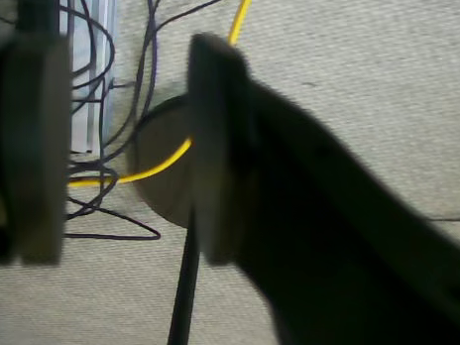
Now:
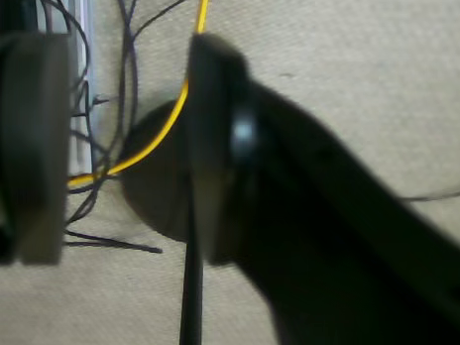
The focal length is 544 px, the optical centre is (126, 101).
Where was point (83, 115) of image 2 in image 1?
[97, 101]
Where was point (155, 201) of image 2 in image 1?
[159, 187]
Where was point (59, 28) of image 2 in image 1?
[80, 14]
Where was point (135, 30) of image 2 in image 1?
[160, 20]
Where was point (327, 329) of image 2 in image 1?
on the gripper
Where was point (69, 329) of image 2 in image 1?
[65, 283]
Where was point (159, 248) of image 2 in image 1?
[158, 225]
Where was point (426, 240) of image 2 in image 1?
on the gripper
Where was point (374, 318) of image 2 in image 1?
on the gripper
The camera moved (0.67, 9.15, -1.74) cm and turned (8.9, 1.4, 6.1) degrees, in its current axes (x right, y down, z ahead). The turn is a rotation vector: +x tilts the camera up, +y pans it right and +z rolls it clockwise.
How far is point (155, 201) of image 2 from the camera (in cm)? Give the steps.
In image 1: (159, 187)
Lens distortion: small
With the camera's turn undone = (159, 187) rotated by (-8.9, -1.4, -6.1) degrees = (161, 273)
Parallax in y = 273 - 201 = 72 px
Pixels from centre = 273 - 101 = 172 px
Depth = (focal length * move down - pixels from centre * move ahead) / parallax = (544 * 9.15 - 172 * (-1.74)) / 72 = (4977.6 - (-299.28)) / 72 = 5276.88 / 72 = 73.3 cm
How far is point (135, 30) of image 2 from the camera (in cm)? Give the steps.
In image 1: (160, 20)
Lens distortion: small
With the camera's turn undone = (160, 20) rotated by (-8.9, -1.4, -6.1) degrees = (142, 103)
Parallax in y = 103 - 30 = 73 px
Pixels from centre = 103 - 101 = 2 px
Depth = (focal length * move down - pixels from centre * move ahead) / parallax = (544 * 9.15 - 2 * (-1.74)) / 73 = (4977.6 - (-3.48)) / 73 = 4981.08 / 73 = 68.2 cm
